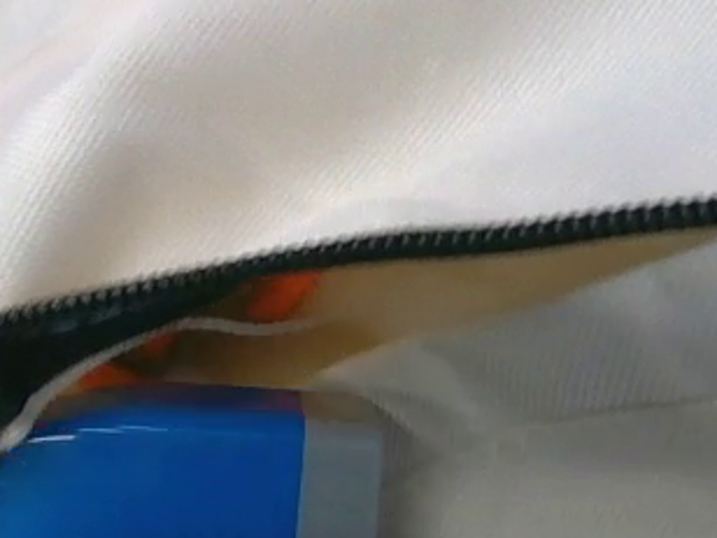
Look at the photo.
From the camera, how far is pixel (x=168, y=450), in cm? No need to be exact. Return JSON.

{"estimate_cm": 12}

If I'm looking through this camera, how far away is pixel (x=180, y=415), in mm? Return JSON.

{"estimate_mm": 121}

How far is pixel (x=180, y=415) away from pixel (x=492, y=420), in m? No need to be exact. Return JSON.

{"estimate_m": 0.04}

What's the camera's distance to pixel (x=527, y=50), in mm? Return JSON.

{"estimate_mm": 146}

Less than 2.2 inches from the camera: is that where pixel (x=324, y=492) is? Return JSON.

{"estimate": false}

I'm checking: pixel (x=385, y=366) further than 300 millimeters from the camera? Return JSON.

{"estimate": false}

